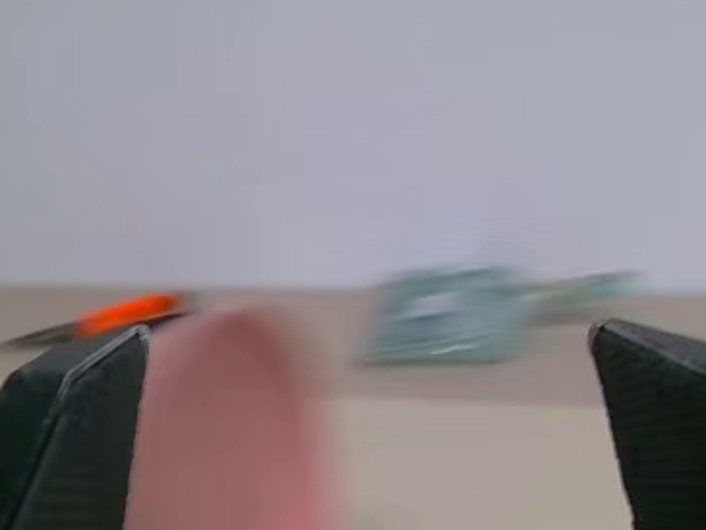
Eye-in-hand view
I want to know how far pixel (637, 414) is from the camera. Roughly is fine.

Around 9 centimetres.

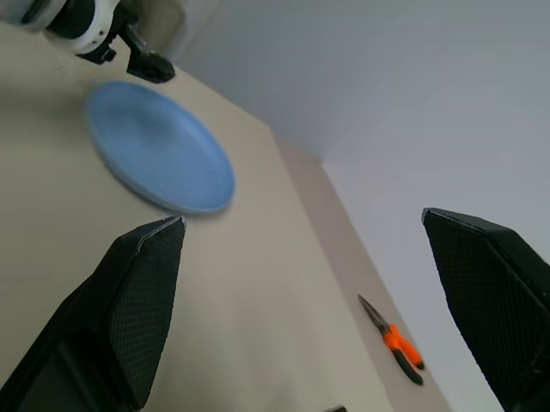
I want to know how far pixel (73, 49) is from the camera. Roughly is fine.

Around 27 centimetres.

